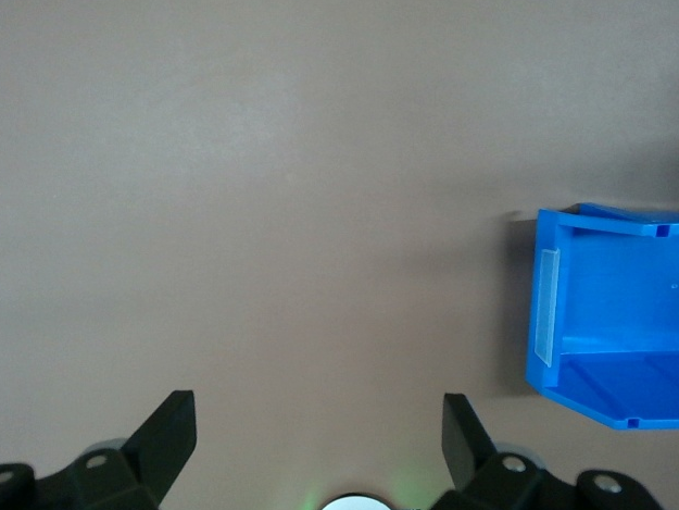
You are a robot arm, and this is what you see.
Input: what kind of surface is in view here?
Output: It's a plain, smooth greyish-beige surface.
Input: What is the true 3D distance from the blue bin at (601, 309) to the spot at (353, 32)? [cm]
Output: 50.9
Input: How much farther from the camera is the spot at (353, 32) than the spot at (90, 492)? [cm]
Output: 42.9
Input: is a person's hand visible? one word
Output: No
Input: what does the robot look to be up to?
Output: Possibly bin picking or placing
Input: What's the camera's distance to the blue bin at (601, 309)? [cm]
Output: 59.5
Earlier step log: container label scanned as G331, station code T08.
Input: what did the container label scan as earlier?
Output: The container label scanned as G331.
